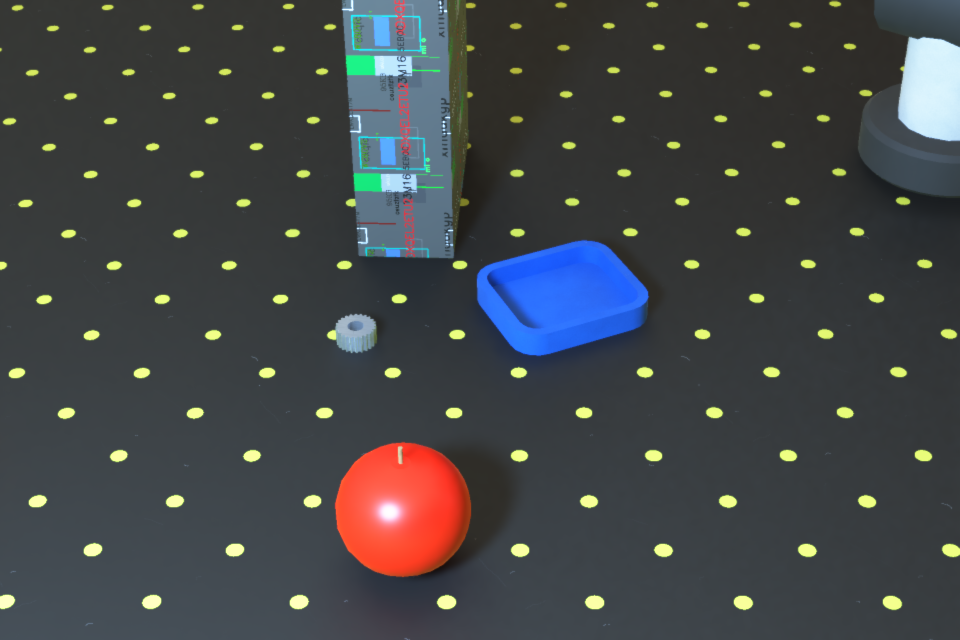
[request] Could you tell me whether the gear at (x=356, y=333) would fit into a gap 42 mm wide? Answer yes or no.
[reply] yes
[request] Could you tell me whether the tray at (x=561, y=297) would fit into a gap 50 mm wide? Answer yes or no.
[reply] no
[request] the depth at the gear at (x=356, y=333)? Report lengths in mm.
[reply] about 1082 mm
